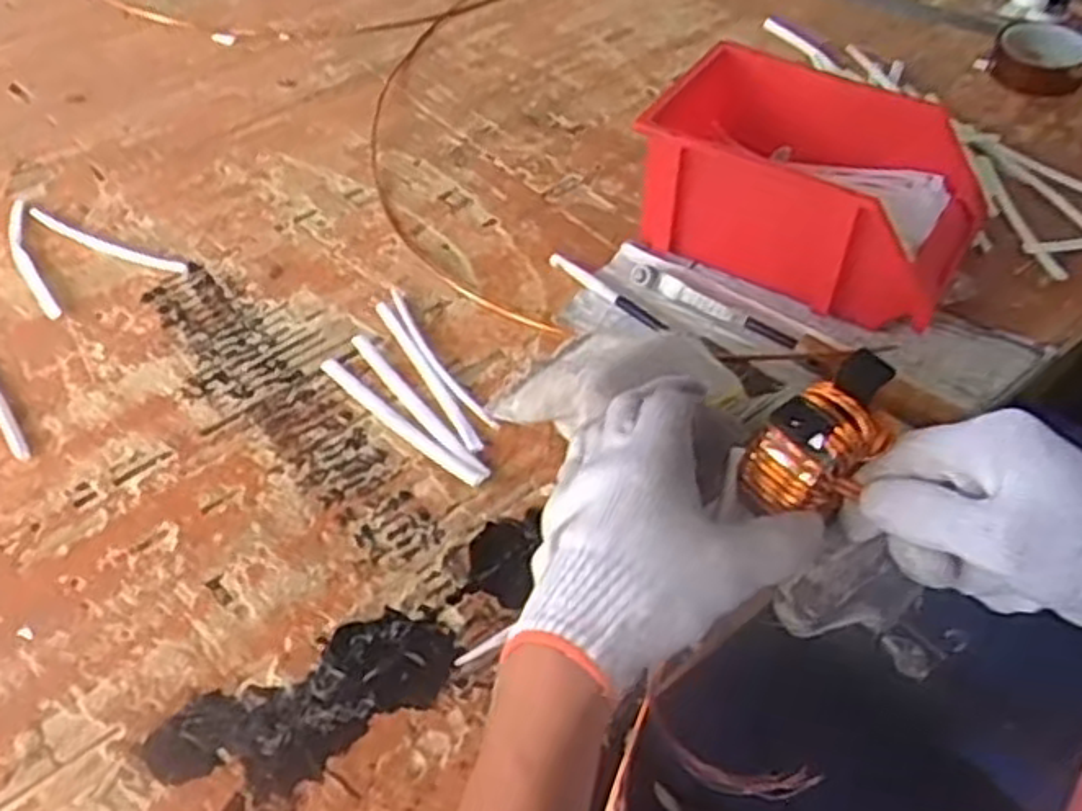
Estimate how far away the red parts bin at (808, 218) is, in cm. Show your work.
Endpoints: (636, 120), (975, 235)
Physical size ≈ 27.4 cm
Size in the image = √((975 − 636)² + (235 − 120)²) = 358 px
Focal length ≈ 980 px
Depth = focal length × physical size / size in the image = 980 × 27.4 / 358 = 75.0 cm
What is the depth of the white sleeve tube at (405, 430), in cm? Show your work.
Endpoints: (320, 365), (482, 482)
Physical size ≈ 13.9 cm
Size in the image = √((482 − 320)² + (482 − 365)²) = 200 px
Depth = focal length × physical size / size in the image = 980 × 13.9 / 200 = 68.1 cm
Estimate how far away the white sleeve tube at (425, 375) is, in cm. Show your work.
Endpoints: (381, 302), (481, 452)
Physical size ≈ 13.1 cm
Size in the image = √((481 − 381)² + (452 − 302)²) = 180 px
Depth = focal length × physical size / size in the image = 980 × 13.1 / 180 = 71.3 cm
